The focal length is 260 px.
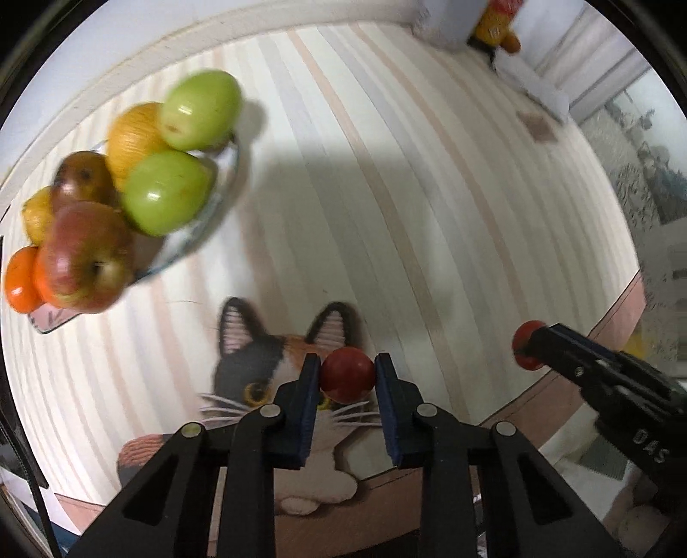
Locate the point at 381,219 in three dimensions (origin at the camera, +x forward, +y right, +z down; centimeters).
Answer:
(18.9, 2.6, -5.3)

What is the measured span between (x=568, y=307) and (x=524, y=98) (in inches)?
12.37

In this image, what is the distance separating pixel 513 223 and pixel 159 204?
281mm

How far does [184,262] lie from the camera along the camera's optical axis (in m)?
0.168

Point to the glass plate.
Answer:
(187, 233)

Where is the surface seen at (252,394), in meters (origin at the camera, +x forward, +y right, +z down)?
(0.162, -0.063, 0.070)

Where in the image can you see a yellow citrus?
(130,133)

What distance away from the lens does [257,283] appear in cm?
17.3

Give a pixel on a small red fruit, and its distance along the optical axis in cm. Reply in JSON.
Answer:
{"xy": [347, 374], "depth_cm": 9.8}

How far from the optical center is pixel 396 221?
19.0 centimetres

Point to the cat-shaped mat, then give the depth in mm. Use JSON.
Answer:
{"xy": [257, 365], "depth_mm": 166}

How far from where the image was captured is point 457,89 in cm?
22.5

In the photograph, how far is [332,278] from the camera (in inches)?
7.05

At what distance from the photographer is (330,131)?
19.5 centimetres

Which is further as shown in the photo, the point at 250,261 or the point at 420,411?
the point at 250,261

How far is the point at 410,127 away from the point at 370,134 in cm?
4.3

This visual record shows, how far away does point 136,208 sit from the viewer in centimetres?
11.6

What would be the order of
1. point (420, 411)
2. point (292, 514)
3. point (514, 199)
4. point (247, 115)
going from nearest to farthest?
point (420, 411), point (292, 514), point (247, 115), point (514, 199)

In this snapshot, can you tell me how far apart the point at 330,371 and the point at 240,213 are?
13.7cm

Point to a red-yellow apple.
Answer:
[86, 257]

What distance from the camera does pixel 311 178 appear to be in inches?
7.36

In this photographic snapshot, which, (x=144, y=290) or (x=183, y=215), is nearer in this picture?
(x=183, y=215)
